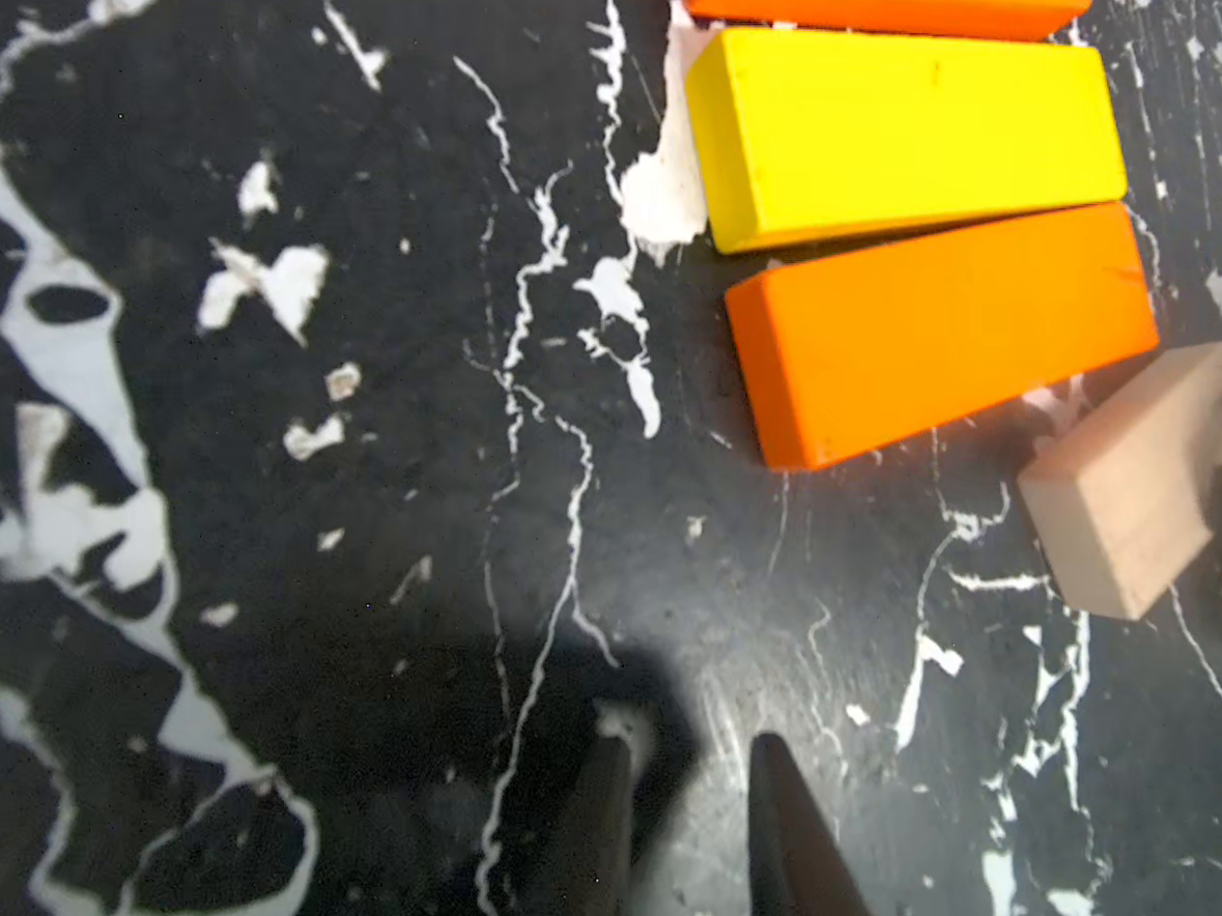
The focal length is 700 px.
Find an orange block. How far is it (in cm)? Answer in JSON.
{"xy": [884, 339], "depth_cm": 10.9}
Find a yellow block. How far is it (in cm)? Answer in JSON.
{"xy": [850, 132], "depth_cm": 10.9}
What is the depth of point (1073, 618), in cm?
14.1
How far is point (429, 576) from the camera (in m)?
0.092
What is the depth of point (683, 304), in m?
0.113
